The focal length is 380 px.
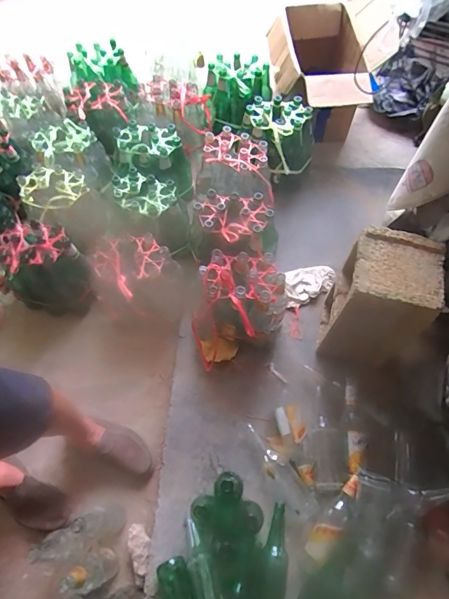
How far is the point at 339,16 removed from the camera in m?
1.559

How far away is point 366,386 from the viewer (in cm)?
127.3

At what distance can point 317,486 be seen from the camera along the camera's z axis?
0.960 meters

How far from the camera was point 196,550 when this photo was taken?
88.1 cm

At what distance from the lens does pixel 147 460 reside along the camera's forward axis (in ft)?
3.326

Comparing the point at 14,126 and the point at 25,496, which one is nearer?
the point at 25,496

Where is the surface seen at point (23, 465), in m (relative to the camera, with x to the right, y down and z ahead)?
(-0.538, 0.444, 1.018)

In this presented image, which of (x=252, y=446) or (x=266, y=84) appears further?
(x=266, y=84)

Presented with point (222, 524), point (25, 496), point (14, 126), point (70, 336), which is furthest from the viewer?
point (14, 126)

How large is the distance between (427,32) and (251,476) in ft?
4.028

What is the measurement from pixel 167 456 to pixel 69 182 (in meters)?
0.876

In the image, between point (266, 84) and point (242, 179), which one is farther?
point (266, 84)

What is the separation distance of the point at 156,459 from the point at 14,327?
590mm

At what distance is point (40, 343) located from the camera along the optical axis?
1173mm

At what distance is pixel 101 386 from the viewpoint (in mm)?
1154

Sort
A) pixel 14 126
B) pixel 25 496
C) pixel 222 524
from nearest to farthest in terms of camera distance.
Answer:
1. pixel 222 524
2. pixel 25 496
3. pixel 14 126

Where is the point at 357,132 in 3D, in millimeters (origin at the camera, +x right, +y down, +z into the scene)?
(609, -767, 1746)

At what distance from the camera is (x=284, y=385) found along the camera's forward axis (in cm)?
109.9

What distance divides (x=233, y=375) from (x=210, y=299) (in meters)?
0.275

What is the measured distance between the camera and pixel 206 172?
4.138ft

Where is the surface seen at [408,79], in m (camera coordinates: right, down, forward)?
(0.724, -0.867, 1.494)

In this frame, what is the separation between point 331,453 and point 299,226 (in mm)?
790

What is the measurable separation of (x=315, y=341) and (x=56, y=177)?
0.963 m
